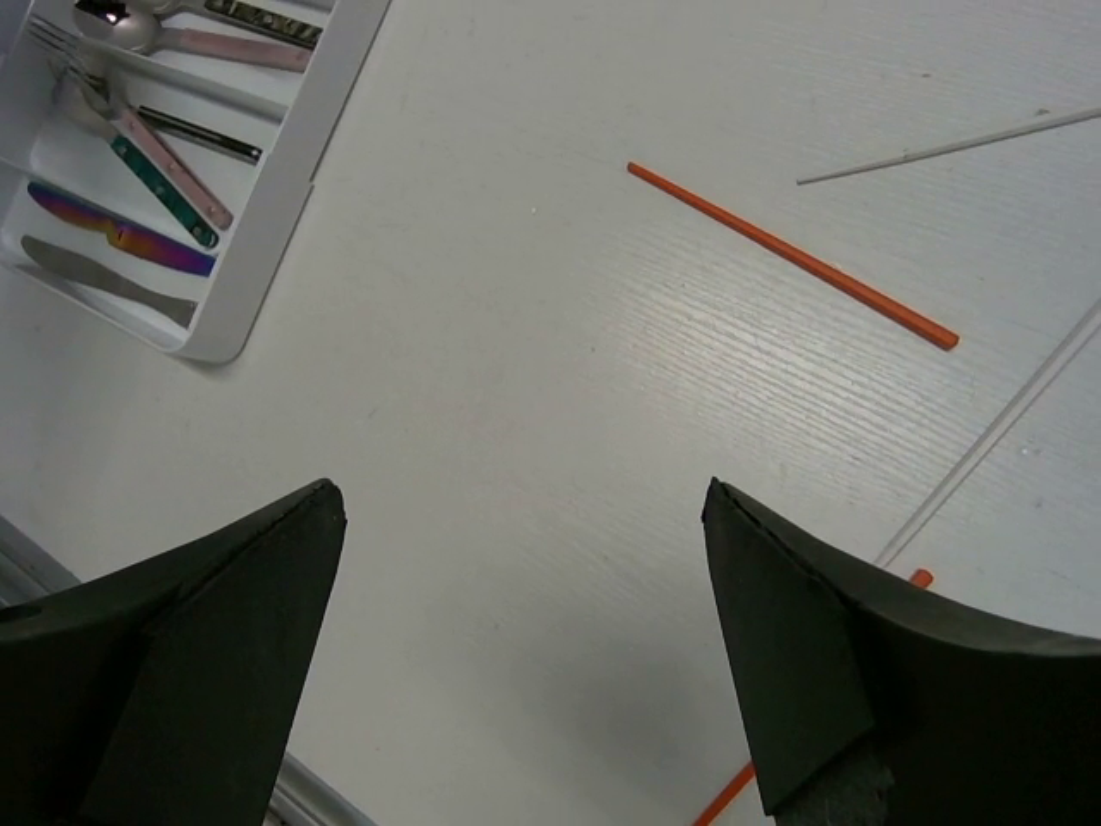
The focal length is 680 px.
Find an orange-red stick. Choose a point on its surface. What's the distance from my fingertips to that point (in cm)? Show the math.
Where the fingertips would meet: at (522, 498), depth ≈ 14.9 cm
Orange-red stick: at (885, 305), depth ≈ 32.0 cm
Ahead = object depth − fingertip depth = 32.0 − 14.9 = 17.1 cm
Right of the fingertips ≈ 16.6 cm
Down from the fingertips ≈ -7.3 cm
Distance = √(ahead² + right² + down²) = √(17.1² + 16.6² + (-7.3)²) = 24.9 cm
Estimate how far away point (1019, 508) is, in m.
0.298
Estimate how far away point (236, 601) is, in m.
0.099
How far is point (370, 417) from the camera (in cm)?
40.5
